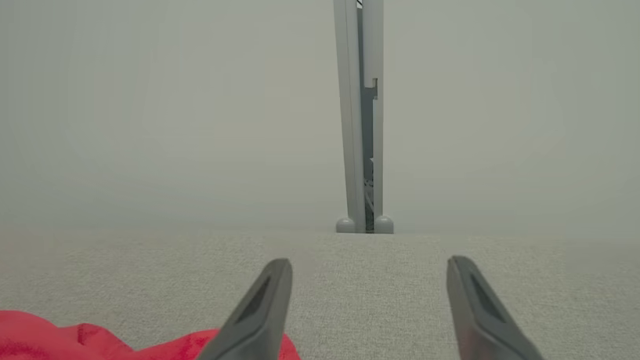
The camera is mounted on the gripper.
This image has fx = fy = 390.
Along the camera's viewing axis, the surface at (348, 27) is 65.4 cm out.
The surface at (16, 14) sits 72.3 cm from the camera.
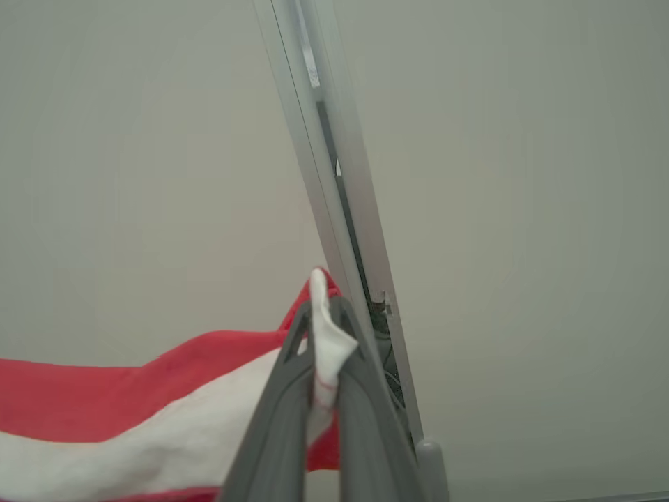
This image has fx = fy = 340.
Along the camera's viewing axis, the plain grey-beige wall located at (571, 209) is 31.9 cm out.
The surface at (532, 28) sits 28.3 cm from the camera.
